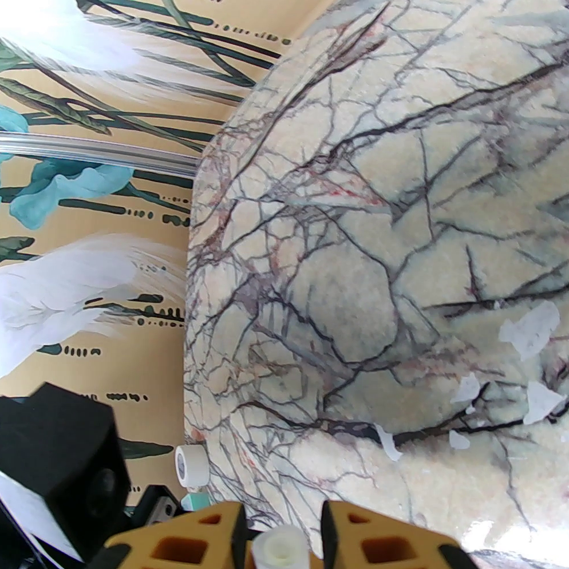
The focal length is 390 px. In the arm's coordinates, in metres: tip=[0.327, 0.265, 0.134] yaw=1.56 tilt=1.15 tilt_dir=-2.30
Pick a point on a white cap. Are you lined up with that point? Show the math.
White cap: at (280, 555)
Where the gripper would land if it went straight down: (520, 416)
Error right in the image: about -0.004 m
Error up in the image: about -0.022 m
Image right, in the arm's axes = (cos(yaw), sin(yaw)) = (cos(1.56), sin(1.56)) = (0.011, 1.000)
Image up, in the arm's axes = (-sin(yaw), cos(yaw)) = (-1.000, 0.011)
Move = error right * image right + error up * image up = -0.004 * (0.011, 1.000) + (-0.022) * (-1.000, 0.011) = (0.022, -0.004) m
Target = tip + move = (0.327, 0.265) + (0.022, -0.004) = (0.349, 0.261) m
Length of the move = sqrt(0.022^2 + (-0.004)^2) = 0.022 m
Lined up (within 0.02 m)? 0.022 >= 0.02, so no
